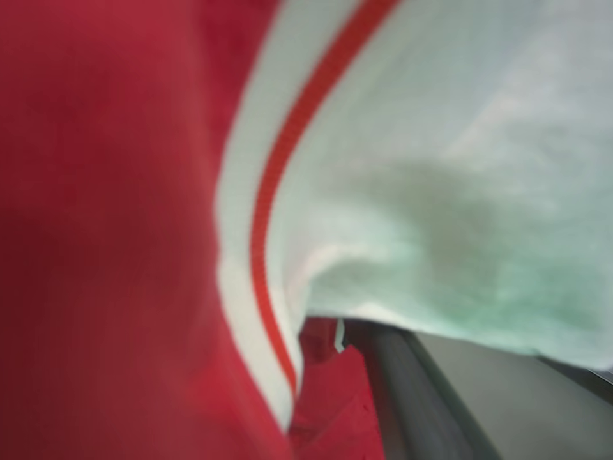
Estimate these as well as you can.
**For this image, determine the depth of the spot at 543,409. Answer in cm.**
About 56.3 cm

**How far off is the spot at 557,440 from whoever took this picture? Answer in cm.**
About 52.7 cm

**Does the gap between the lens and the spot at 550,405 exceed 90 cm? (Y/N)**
N

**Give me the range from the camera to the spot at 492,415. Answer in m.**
About 0.542 m

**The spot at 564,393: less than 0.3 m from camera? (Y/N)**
N

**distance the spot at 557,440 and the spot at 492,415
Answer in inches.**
About 4.0 in

